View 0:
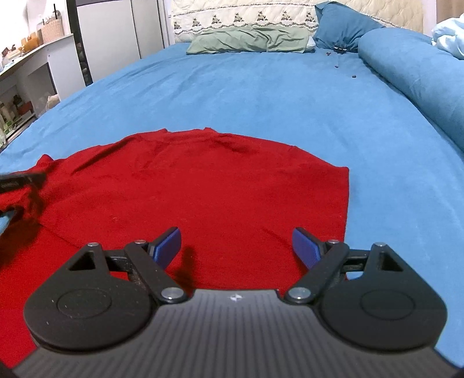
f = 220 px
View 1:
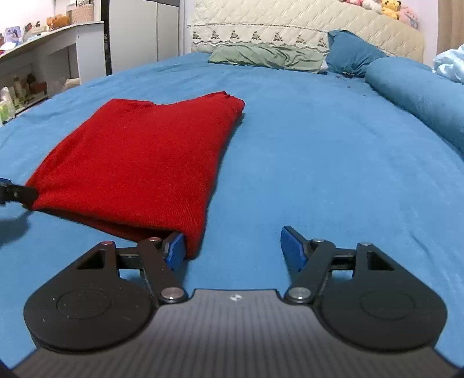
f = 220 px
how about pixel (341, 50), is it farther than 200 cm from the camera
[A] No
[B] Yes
[A] No
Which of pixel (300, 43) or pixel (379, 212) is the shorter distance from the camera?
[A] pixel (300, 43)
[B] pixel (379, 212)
[B] pixel (379, 212)
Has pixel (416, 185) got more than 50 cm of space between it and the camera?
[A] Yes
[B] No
[B] No
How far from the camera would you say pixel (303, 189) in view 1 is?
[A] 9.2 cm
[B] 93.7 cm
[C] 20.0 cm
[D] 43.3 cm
[C] 20.0 cm
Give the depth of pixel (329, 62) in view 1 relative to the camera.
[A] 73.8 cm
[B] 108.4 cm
[B] 108.4 cm
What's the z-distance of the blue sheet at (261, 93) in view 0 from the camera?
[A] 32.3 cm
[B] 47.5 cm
[B] 47.5 cm
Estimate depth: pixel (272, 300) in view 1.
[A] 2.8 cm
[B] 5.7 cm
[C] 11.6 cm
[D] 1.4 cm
[B] 5.7 cm
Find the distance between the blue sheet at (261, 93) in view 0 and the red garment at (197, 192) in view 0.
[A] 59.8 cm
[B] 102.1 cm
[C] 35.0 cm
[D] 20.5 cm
[C] 35.0 cm
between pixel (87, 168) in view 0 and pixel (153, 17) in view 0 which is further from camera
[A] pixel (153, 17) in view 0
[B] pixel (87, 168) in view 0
[A] pixel (153, 17) in view 0
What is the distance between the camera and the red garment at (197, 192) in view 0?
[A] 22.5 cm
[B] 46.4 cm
[A] 22.5 cm
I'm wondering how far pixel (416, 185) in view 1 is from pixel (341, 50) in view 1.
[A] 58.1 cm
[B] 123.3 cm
[B] 123.3 cm
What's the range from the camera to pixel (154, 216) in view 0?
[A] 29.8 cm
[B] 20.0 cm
[B] 20.0 cm
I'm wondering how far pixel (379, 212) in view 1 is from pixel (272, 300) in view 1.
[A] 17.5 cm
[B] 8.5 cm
[A] 17.5 cm
